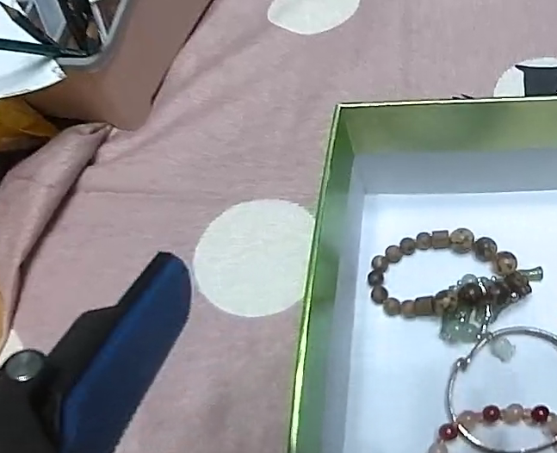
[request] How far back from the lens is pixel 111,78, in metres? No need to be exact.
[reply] 0.32 metres
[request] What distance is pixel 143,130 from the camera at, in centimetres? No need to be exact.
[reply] 35 centimetres
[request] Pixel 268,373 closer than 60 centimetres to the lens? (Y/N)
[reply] Y
